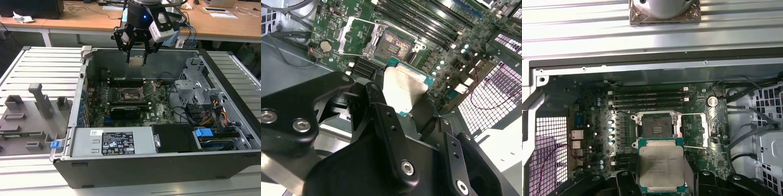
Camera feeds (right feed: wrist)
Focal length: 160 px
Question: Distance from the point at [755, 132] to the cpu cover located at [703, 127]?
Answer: About 9.1 cm.

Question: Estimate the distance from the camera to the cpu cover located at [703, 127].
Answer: The depth is 32.2 cm.

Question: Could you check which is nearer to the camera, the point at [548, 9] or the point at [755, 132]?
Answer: The point at [755, 132] is nearer.

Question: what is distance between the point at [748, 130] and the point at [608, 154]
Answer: Approximately 29.0 cm.

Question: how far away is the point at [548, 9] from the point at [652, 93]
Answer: Just about 30.9 cm.

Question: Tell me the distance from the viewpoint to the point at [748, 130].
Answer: About 33.2 cm.

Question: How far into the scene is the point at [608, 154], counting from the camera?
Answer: Looks like 32.2 cm.

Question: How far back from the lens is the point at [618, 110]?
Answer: The depth is 32.7 cm.

